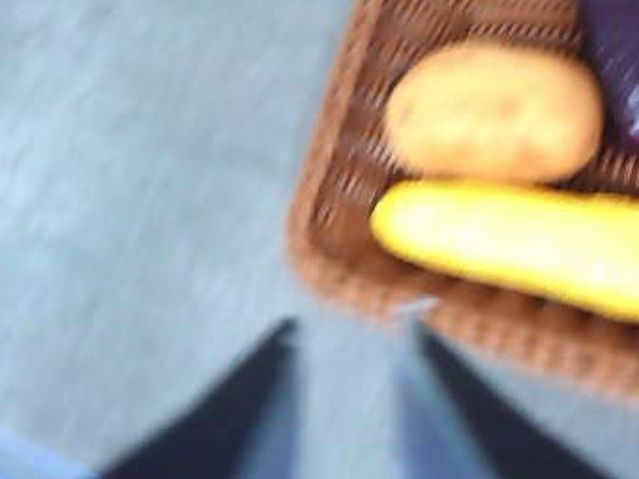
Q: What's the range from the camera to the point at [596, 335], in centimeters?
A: 31.9 centimeters
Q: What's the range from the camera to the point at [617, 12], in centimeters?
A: 33.0 centimeters
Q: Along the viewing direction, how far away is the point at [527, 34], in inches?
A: 15.3 inches
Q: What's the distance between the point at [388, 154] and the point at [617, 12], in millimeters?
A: 118 millimeters
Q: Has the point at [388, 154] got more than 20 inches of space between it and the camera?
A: no
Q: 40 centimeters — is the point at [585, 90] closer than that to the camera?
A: yes
